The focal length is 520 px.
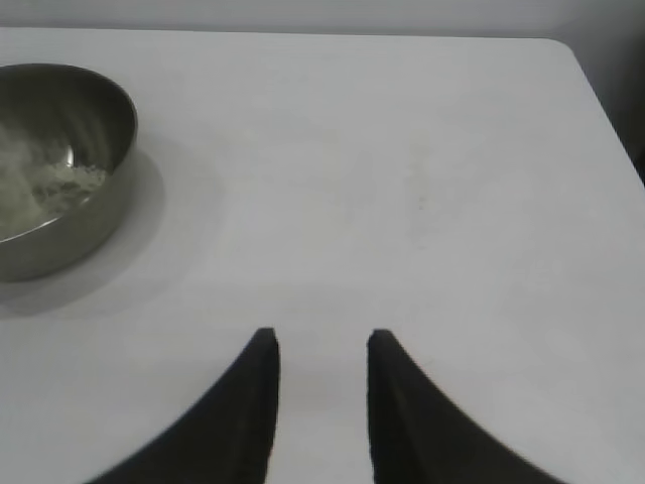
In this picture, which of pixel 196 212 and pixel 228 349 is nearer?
pixel 228 349

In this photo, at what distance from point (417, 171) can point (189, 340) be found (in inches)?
9.13

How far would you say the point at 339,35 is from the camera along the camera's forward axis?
0.58 m

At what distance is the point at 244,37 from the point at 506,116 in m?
0.30

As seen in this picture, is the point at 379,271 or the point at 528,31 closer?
the point at 379,271

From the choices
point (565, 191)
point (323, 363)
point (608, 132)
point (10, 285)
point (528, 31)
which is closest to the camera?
point (323, 363)

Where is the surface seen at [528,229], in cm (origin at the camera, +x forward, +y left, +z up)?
(40.6, -15.8, 0.1)

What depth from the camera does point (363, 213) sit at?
0.41 metres

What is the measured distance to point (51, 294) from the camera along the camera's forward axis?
1.206 feet

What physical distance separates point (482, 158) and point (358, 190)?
11.6 cm

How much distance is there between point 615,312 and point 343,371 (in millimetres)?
195

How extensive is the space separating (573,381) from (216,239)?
26.7 cm

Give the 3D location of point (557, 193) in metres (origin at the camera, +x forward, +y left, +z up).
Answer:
(0.429, -0.191, 0.031)

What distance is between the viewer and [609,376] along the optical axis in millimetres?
336

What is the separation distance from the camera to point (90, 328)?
13.83 inches

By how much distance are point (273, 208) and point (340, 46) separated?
0.24 m

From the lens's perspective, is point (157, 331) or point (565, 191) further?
point (565, 191)

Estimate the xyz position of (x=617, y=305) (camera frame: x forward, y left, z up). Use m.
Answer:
(0.367, -0.205, -0.052)

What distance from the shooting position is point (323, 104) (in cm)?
50.2

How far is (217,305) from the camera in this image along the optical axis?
0.36 metres

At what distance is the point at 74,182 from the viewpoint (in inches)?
16.70

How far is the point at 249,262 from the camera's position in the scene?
384 millimetres

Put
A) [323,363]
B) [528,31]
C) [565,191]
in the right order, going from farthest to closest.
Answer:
1. [528,31]
2. [565,191]
3. [323,363]
